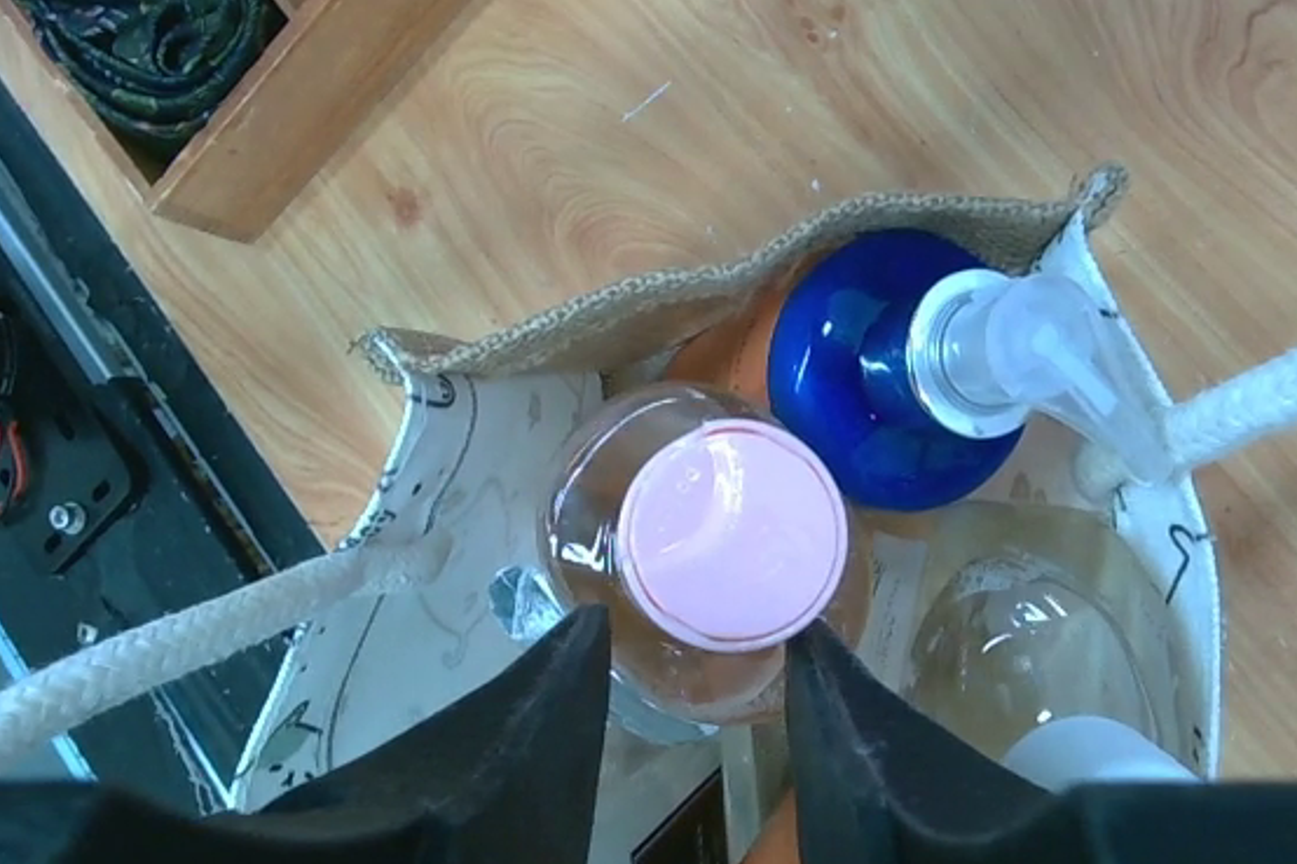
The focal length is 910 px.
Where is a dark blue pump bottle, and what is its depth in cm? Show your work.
Location: (839, 368)
Endpoints: (856, 241), (914, 508)
Span in pixels = √((914 - 856)² + (508 - 241)²) = 273 px
Actual span ≈ 5.3 cm
Distance = focal length · actual span / span in pixels = 910 · 5.3 / 273 = 17.7 cm
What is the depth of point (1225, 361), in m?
0.278
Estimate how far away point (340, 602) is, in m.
0.182
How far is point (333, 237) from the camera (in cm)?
36.2
